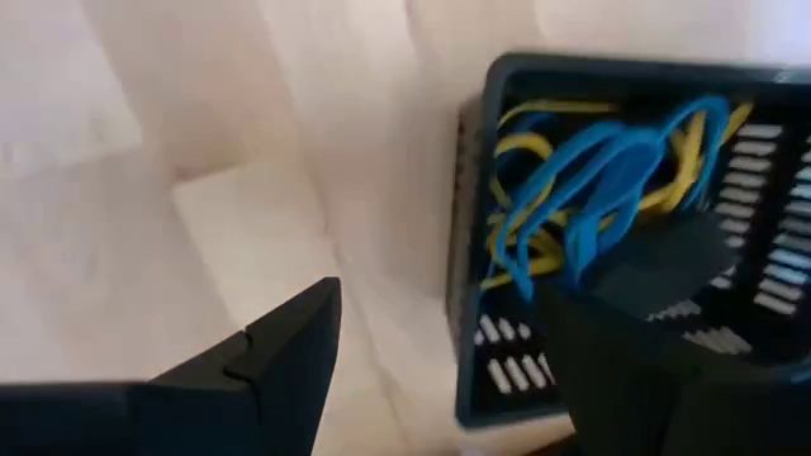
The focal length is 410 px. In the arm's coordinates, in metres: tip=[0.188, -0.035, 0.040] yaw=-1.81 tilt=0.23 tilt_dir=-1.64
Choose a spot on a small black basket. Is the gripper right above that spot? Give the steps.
Small black basket: at (744, 318)
Where the gripper would land: (398, 228)
Gap right in the picture: about 0.152 m
Gap up in the picture: about -0.043 m
Picture right, in the arm's axes = (cos(yaw), sin(yaw)) = (cos(-1.81), sin(-1.81)) = (-0.237, -0.972)
Picture up, in the arm's axes = (-sin(yaw), cos(yaw)) = (0.972, -0.237)
Move = gap right * picture right + gap up * picture up = 0.152 * (-0.237, -0.972) + (-0.043) * (0.972, -0.237) = (-0.078, -0.138) m
Goal = tip + move = (0.188, -0.035) + (-0.078, -0.138) = (0.110, -0.173) m
Length of the move = sqrt((-0.078)^2 + (-0.138)^2) = 0.159 m
Lined up (within 0.02 m)? 0.159 >= 0.02, so no
